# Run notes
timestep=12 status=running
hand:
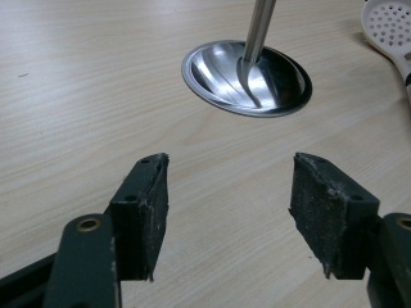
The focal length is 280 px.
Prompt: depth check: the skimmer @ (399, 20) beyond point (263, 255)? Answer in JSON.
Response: {"answer": true}

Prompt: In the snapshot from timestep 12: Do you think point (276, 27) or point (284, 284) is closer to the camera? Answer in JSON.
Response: {"answer": "point (284, 284)"}

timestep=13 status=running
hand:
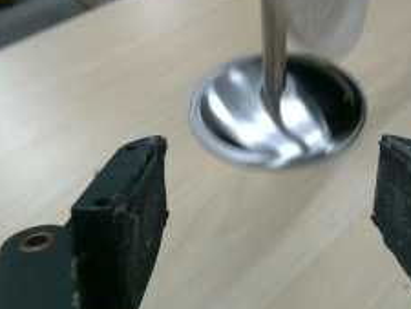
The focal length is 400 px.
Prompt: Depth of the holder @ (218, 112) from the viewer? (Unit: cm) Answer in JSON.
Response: {"answer_cm": 32.2}

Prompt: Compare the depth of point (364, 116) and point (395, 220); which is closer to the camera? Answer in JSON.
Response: {"answer": "point (395, 220)"}

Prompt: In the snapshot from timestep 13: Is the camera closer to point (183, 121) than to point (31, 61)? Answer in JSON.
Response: {"answer": true}

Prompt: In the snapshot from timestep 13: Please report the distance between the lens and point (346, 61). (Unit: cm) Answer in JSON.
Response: {"answer_cm": 35.6}

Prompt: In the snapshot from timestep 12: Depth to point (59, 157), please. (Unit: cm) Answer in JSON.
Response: {"answer_cm": 20.8}

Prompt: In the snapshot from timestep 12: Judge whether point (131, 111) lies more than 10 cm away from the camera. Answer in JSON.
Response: {"answer": true}

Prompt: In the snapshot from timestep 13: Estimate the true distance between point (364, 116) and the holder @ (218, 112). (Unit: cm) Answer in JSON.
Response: {"answer_cm": 11.6}

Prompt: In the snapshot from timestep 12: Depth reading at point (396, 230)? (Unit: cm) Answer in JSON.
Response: {"answer_cm": 6.3}

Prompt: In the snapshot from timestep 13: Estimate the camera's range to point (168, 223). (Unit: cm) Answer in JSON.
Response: {"answer_cm": 26.4}

